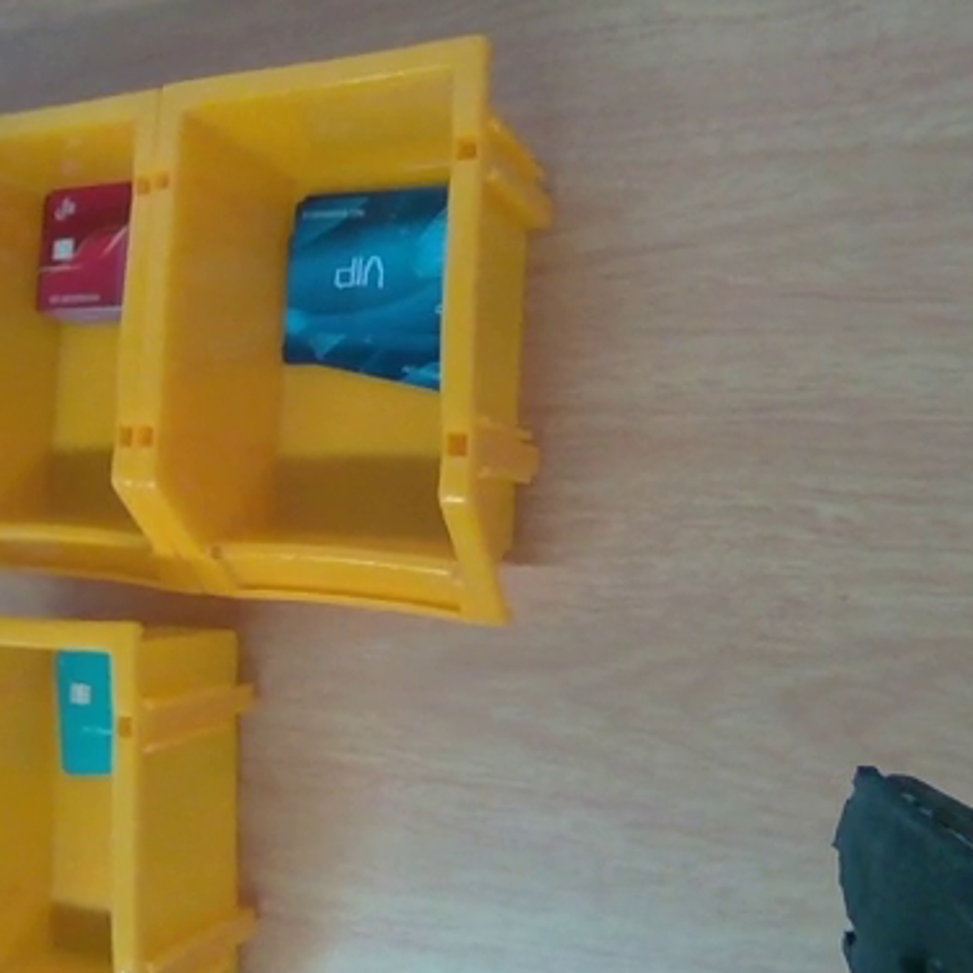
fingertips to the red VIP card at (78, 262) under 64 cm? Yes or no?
yes

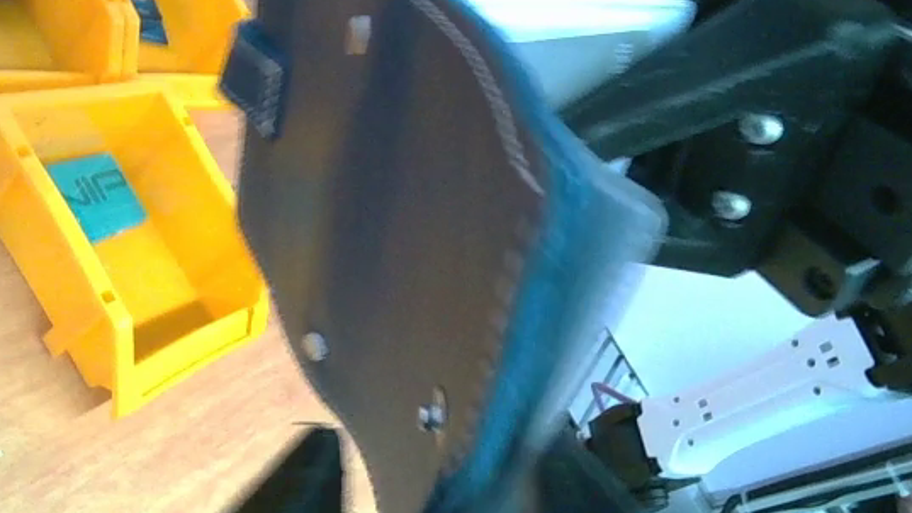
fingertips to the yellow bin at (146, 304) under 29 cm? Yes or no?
no

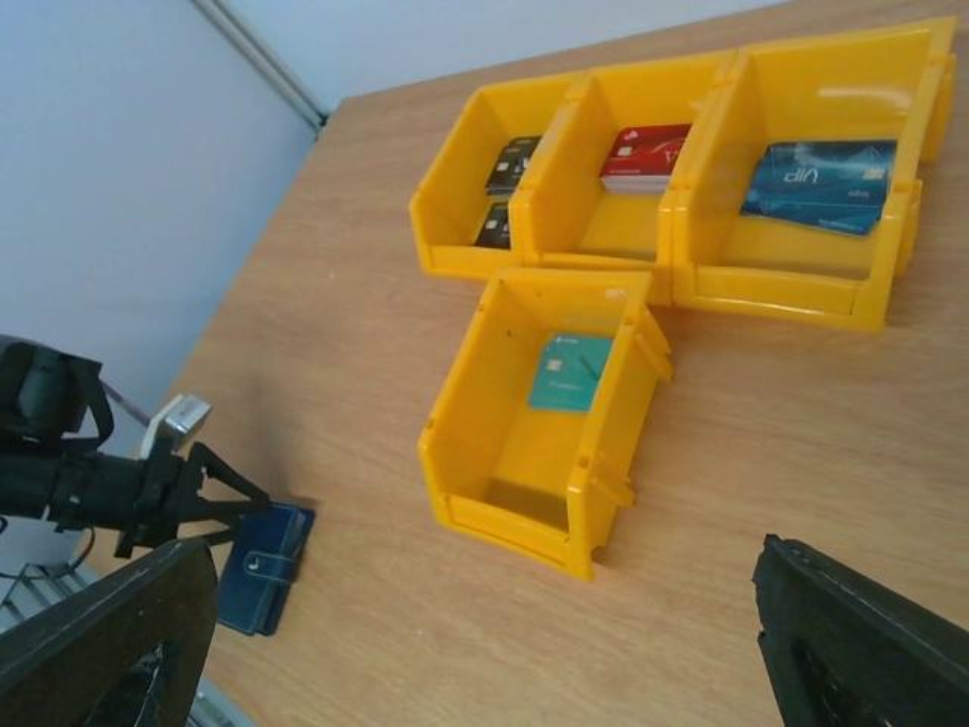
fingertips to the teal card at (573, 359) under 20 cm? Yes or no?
no

